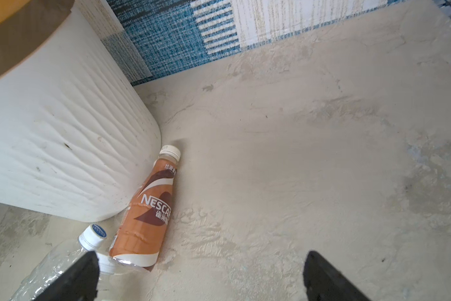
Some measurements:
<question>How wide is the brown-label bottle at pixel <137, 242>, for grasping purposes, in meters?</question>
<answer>A grasp on the brown-label bottle at pixel <137, 242> requires a jaw opening of about 0.053 meters.</answer>
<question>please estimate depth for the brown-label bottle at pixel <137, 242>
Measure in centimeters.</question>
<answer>The estimated depth of the brown-label bottle at pixel <137, 242> from the camera is 25.1 centimeters.</answer>
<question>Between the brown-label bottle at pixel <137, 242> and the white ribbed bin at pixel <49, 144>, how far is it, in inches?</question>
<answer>The real-world distance between the white ribbed bin at pixel <49, 144> and the brown-label bottle at pixel <137, 242> is approximately 5.3 inches.</answer>
